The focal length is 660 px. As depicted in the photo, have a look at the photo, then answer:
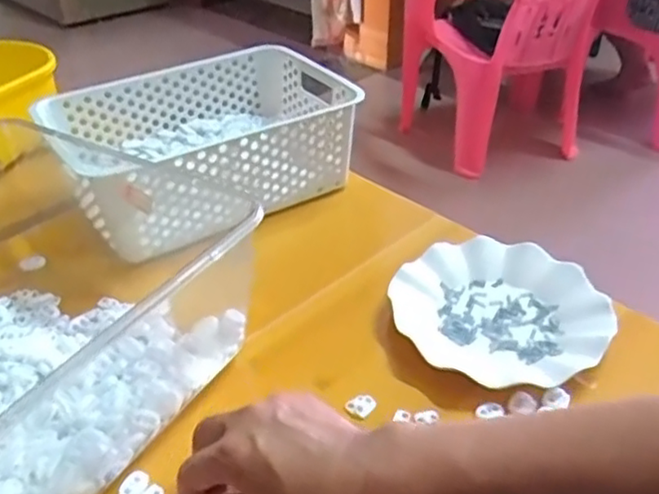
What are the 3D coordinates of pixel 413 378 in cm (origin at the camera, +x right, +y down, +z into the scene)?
(6.7, 10.6, 52.6)

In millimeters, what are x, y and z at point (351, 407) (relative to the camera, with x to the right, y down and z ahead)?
(17, 124, 508)

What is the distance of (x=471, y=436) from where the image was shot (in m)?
0.355

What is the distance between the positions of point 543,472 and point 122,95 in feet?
2.011

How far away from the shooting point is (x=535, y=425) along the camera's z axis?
0.347 meters

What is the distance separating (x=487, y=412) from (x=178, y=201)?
1.142 feet

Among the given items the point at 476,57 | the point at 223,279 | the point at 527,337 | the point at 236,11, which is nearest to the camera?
the point at 527,337

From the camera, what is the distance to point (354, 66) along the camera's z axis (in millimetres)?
2396

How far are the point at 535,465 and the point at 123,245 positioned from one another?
1.469 feet

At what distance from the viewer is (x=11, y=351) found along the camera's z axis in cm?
54.2

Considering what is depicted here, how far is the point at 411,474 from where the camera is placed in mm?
361

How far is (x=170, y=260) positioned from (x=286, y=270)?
13.3cm

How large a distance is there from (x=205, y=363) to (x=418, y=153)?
1567mm

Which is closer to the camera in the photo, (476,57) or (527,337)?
(527,337)

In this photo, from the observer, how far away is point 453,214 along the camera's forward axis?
75.85 inches

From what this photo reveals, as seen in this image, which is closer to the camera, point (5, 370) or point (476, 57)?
point (5, 370)

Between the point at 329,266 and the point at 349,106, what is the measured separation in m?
0.188

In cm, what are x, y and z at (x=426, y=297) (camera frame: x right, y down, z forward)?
(8.8, 4.6, 59.4)

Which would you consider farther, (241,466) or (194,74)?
(194,74)

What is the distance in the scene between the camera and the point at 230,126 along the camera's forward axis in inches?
31.62

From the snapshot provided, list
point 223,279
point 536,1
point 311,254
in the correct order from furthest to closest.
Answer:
point 536,1 → point 311,254 → point 223,279

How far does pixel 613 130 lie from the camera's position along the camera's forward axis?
2.433 metres

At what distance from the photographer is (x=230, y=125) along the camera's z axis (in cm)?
80.7
